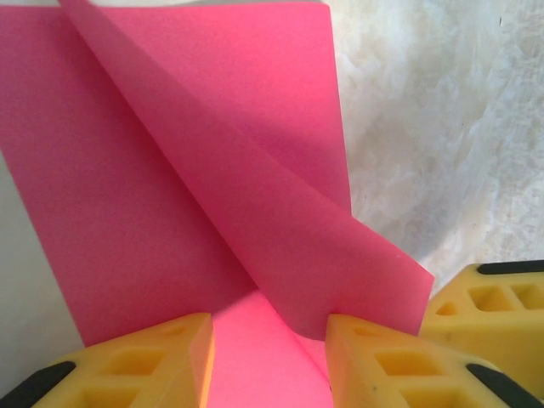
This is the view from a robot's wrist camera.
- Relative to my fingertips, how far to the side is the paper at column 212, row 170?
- left by 0.5 inches
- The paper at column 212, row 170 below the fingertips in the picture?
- no
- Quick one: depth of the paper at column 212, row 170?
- approximately 3.1 inches
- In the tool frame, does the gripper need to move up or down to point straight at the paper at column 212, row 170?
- up
